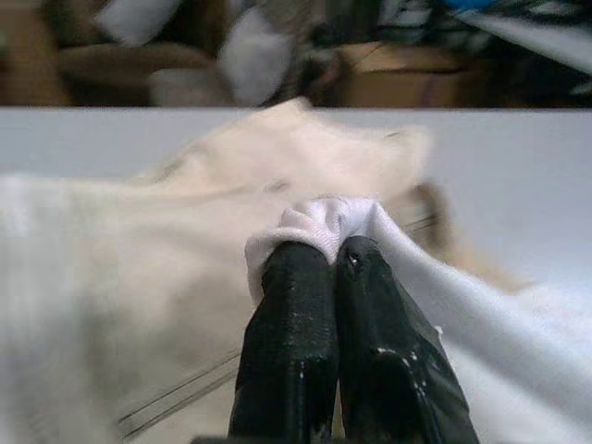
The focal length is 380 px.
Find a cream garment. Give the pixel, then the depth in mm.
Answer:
(139, 241), 236 mm

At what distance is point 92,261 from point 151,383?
85 millimetres

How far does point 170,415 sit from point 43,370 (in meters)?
0.063

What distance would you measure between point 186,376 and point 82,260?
0.097m

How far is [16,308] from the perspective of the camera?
192mm

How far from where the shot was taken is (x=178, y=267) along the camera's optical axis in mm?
225

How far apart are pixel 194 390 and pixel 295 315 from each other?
0.473ft

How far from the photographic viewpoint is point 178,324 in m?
0.199

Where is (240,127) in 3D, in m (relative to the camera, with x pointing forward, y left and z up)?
(0.384, 0.058, 0.098)

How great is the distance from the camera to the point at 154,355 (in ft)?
0.613

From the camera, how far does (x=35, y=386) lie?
17.0 centimetres

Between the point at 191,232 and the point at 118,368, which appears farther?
the point at 191,232

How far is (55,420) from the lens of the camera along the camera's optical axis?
0.163 m

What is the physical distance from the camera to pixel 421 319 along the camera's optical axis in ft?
0.224

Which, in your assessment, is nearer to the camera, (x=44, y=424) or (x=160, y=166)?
(x=44, y=424)

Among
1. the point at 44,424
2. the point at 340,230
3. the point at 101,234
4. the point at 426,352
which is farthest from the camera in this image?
the point at 101,234

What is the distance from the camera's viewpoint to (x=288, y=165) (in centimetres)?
34.8

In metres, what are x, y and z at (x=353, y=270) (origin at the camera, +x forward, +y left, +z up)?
(0.075, -0.011, -0.009)
